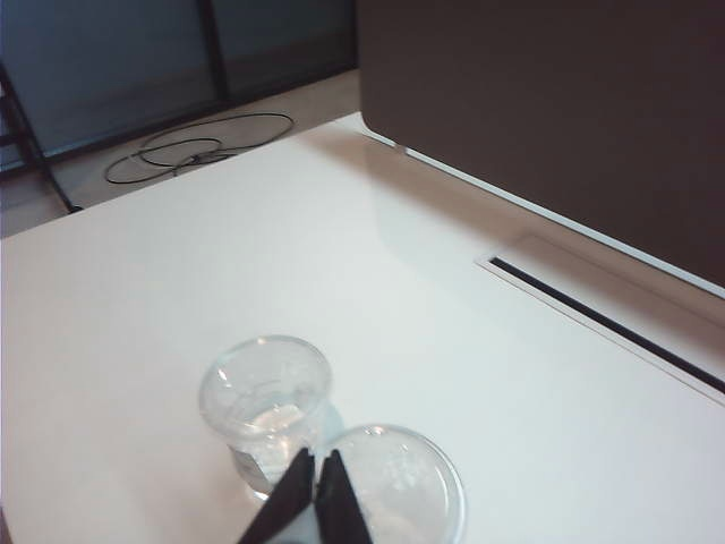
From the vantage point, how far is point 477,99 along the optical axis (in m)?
0.736

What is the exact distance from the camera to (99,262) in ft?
2.334

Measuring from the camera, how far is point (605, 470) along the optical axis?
44.7cm

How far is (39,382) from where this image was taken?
0.546 meters

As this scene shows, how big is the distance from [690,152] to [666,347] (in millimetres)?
210

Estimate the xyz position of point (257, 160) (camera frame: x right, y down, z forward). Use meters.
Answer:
(-0.202, -0.200, 0.938)

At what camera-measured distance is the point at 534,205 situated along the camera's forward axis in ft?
2.569

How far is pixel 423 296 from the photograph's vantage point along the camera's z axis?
2.074ft

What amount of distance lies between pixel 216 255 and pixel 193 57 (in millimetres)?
2527

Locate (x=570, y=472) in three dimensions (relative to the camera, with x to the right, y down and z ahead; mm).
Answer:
(174, 174, 447)

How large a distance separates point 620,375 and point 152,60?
9.339 feet

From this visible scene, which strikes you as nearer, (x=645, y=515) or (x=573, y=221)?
(x=645, y=515)

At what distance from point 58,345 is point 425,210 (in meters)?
0.512

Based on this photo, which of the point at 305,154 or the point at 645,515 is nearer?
the point at 645,515

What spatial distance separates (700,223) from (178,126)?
2.856 metres

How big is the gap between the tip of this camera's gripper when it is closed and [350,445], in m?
0.223

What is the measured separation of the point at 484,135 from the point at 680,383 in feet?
1.380

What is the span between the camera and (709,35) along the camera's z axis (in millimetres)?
485

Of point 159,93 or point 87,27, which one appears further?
point 159,93

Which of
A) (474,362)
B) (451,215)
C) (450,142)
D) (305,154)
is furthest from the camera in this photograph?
(305,154)

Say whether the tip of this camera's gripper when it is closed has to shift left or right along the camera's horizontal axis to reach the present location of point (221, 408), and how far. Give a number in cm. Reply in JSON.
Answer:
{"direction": "left", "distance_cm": 9.6}

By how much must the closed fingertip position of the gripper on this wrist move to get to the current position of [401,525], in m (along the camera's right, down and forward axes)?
(0.026, 0.096, 0.174)

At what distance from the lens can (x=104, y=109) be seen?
2652 mm

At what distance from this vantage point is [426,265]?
679 mm

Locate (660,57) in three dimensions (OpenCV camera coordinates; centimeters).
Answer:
(29.9, -21.8, 52.8)

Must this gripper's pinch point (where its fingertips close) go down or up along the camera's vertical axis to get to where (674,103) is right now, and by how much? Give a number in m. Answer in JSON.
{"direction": "up", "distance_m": 0.211}

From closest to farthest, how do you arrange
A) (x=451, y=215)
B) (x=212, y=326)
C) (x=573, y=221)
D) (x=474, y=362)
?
(x=474, y=362), (x=212, y=326), (x=573, y=221), (x=451, y=215)
